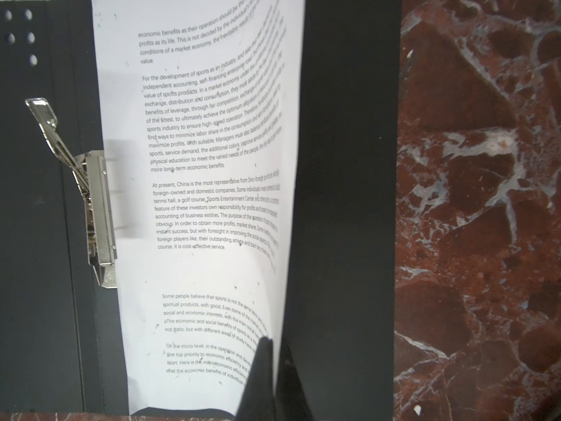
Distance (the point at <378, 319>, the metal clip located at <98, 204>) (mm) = 216
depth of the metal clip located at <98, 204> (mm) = 155
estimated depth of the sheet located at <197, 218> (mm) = 177
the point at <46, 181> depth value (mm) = 177
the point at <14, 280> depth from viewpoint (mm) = 184
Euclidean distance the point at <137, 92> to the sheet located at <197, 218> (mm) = 97
